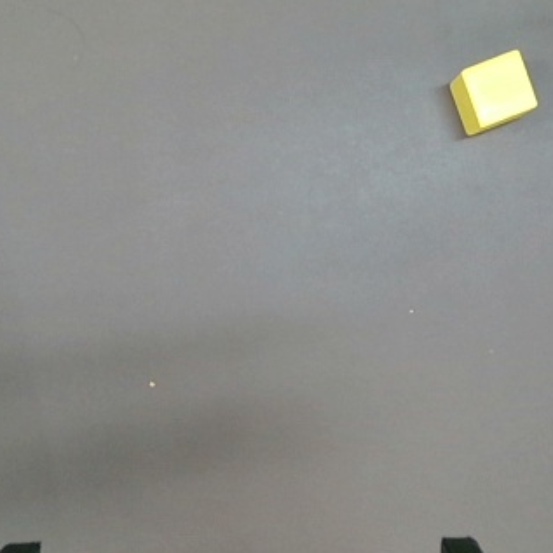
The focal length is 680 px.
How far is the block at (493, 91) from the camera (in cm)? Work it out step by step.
Actual size ≈ 6.3 cm
Endpoints: (454, 107), (529, 78)
Apparent size = √((529 - 454)² + (107 - 78)²) = 80 px
Depth = focal length · actual size / apparent size = 680 · 6.3 / 80 = 53.5 cm
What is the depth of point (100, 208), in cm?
60.7
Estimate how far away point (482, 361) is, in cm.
61.4
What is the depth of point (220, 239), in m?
0.608
